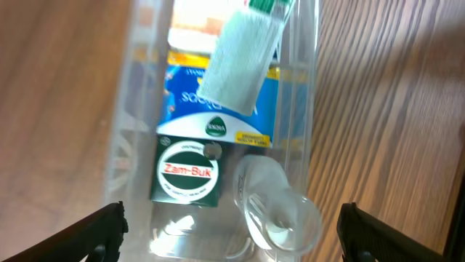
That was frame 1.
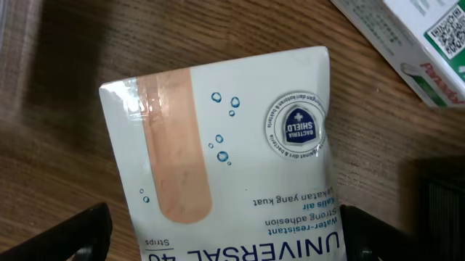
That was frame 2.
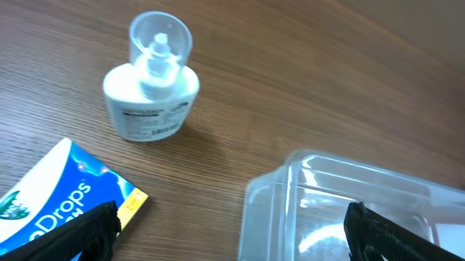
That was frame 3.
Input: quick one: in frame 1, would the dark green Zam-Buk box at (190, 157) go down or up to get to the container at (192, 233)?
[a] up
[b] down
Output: [b]
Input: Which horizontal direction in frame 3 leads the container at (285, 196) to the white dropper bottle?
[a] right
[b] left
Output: [b]
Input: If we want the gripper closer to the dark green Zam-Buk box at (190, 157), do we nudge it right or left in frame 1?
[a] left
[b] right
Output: [a]
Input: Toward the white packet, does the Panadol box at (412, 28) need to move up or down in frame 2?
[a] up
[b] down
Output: [b]
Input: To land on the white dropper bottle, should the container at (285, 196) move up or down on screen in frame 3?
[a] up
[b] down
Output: [a]
